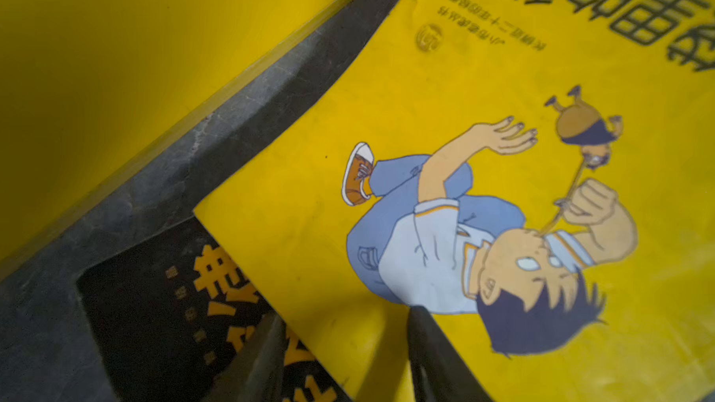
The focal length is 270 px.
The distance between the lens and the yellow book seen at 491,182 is 10.1 centimeters.
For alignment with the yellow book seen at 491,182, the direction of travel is right.
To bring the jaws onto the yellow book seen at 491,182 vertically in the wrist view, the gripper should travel 4.0 centimeters up.
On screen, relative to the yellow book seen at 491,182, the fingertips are lower.
